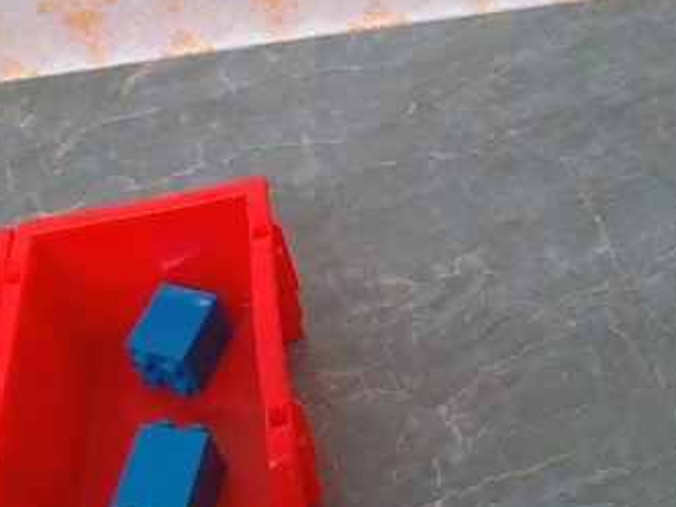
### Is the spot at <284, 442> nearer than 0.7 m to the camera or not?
yes

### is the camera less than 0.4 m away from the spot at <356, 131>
no

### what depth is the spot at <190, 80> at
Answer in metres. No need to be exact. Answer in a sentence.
The spot at <190, 80> appears at a camera distance of 0.55 m.

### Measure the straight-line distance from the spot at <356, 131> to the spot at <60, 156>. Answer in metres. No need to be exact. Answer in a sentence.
The 3D distance between the spot at <356, 131> and the spot at <60, 156> comes to 0.20 m.

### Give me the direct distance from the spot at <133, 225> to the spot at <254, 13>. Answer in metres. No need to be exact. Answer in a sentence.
Going straight from the spot at <133, 225> to the spot at <254, 13> covers 0.27 m.

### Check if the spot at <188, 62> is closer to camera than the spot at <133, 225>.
no

